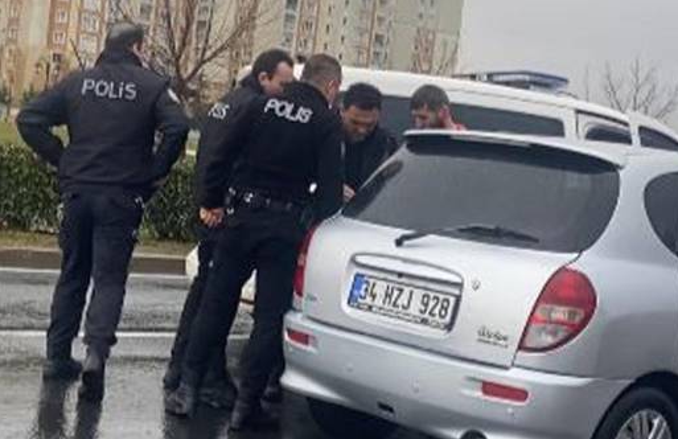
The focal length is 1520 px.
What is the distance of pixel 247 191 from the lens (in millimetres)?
7220

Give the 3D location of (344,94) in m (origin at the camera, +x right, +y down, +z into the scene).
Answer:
(0.03, -0.75, 9.15)

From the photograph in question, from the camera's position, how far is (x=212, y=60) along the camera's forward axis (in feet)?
110

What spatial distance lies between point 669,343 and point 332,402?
5.02ft

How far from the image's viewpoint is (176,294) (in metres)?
13.1

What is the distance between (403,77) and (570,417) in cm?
479

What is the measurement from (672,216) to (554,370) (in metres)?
1.01

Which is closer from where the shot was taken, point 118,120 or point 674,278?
point 674,278

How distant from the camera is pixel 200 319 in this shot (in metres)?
7.55

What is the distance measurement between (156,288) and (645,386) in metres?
7.84

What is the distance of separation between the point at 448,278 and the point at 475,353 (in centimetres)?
35

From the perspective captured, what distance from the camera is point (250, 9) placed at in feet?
123

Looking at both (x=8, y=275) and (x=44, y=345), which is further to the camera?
(x=8, y=275)

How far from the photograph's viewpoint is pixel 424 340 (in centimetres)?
625

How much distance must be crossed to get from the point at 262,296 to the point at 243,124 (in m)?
0.82

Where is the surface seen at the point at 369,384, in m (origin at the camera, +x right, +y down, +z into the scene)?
(0.13, 0.70, 6.44)

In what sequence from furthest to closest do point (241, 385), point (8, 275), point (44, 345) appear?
point (8, 275) → point (44, 345) → point (241, 385)

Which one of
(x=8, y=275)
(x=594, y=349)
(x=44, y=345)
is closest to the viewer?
(x=594, y=349)

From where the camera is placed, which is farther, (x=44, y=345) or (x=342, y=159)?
(x=44, y=345)

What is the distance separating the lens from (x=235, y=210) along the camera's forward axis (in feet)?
23.8

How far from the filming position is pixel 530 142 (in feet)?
21.6

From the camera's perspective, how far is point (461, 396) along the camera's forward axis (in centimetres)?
605

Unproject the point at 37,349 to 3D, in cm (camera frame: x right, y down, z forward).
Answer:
(-179, 77, 911)
